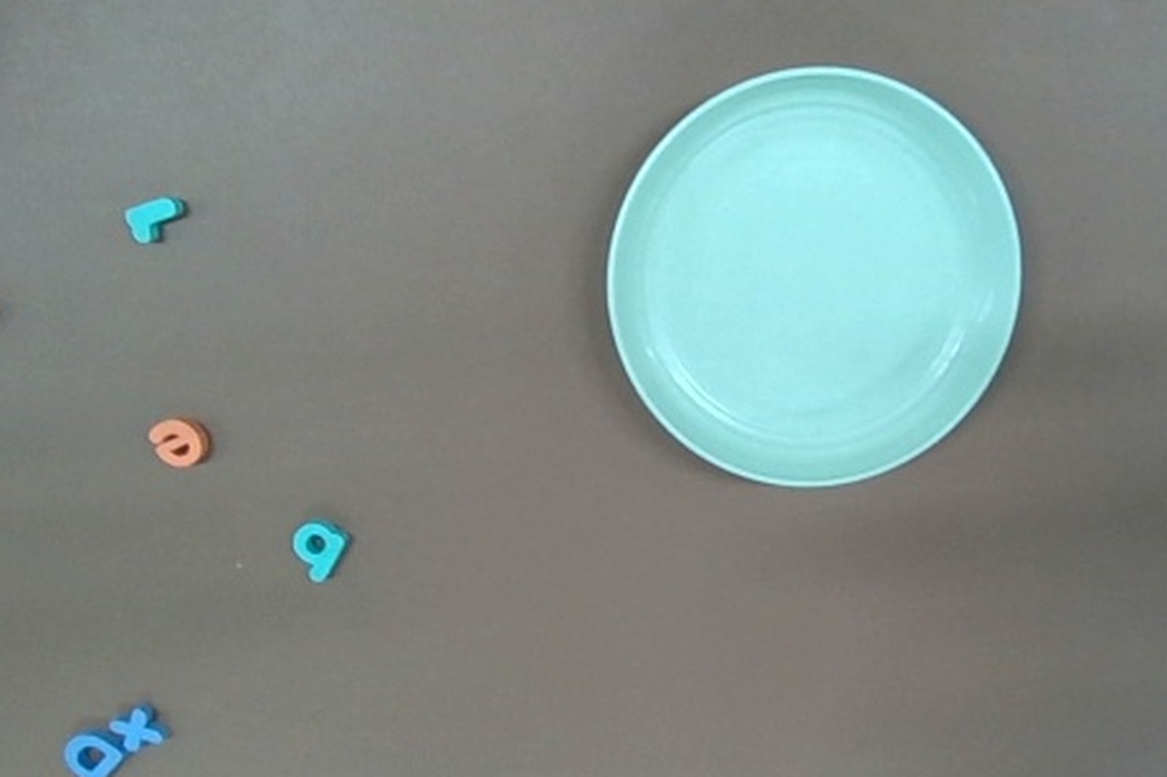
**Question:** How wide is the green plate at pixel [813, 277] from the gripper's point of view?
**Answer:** 19.9cm.

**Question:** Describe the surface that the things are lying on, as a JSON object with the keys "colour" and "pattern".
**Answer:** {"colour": "greyish brown", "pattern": "plain"}

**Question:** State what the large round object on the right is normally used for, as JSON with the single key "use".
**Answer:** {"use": "serving or holding food"}

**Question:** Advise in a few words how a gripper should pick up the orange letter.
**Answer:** Pinch it gently by its opposite sides.

